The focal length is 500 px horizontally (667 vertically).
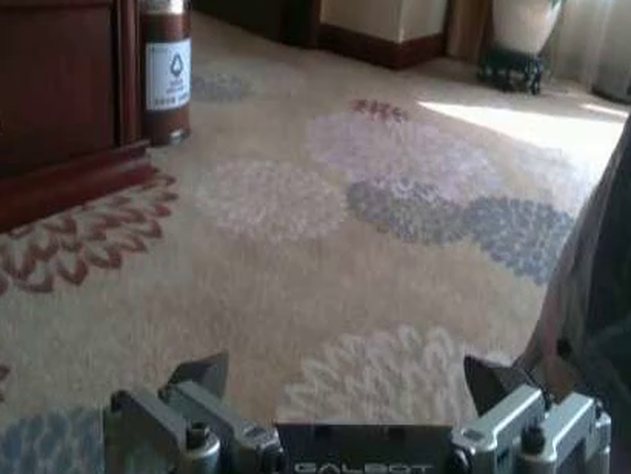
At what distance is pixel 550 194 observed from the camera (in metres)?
1.30

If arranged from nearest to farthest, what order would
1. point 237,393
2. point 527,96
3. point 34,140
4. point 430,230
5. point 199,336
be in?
point 237,393, point 199,336, point 34,140, point 430,230, point 527,96

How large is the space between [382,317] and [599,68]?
2.45 meters

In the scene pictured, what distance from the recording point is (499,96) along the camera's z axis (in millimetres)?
2107

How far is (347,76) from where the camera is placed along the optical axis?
203.1 centimetres

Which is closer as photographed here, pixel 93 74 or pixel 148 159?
pixel 93 74

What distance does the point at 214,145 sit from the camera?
1249 millimetres

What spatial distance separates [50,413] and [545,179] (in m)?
1.27

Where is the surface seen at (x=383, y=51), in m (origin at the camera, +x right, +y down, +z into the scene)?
(0.311, -0.636, 2.243)

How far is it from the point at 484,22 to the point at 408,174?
1.63 meters

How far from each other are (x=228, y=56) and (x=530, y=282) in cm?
145.4

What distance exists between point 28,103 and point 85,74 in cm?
10.7

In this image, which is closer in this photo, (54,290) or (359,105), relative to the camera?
(54,290)

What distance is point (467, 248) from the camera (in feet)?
3.32

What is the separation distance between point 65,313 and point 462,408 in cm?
55.2

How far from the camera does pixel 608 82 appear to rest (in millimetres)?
2597

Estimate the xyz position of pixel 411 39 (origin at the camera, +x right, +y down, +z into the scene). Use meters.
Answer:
(0.452, -0.702, 2.316)

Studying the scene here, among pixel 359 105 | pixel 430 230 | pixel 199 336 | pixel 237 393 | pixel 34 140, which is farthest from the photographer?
pixel 359 105

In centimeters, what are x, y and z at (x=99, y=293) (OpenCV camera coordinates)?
(-32.2, 6.2, 74.9)

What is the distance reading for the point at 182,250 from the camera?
2.840 feet

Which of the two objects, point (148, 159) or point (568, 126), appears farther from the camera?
point (568, 126)

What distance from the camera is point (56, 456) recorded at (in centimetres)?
53.4

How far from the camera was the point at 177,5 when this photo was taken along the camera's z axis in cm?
114.0
